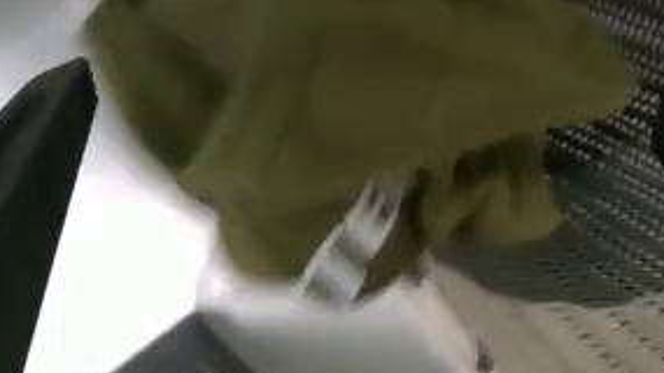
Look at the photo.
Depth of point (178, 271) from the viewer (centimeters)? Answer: Roughly 72.9 centimeters.
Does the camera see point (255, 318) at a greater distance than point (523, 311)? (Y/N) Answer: Y.
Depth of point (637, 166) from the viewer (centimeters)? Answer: Roughly 58.2 centimeters.
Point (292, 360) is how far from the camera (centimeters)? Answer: Roughly 81.9 centimeters.
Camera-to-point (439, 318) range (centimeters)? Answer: Roughly 24.4 centimeters.
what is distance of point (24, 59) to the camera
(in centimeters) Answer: Roughly 59.0 centimeters.
